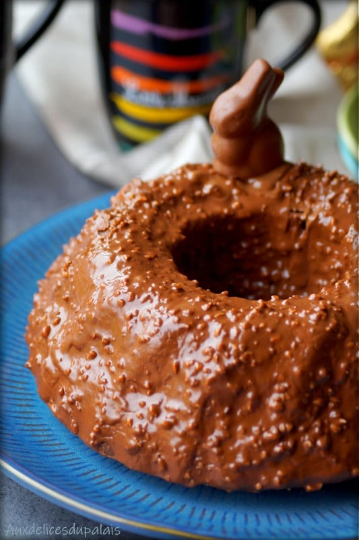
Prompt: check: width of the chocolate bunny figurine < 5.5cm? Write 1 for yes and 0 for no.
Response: 1

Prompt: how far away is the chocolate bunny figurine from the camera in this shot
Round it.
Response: Depth: 66cm.

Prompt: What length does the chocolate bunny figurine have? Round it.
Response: Roughly 6cm.

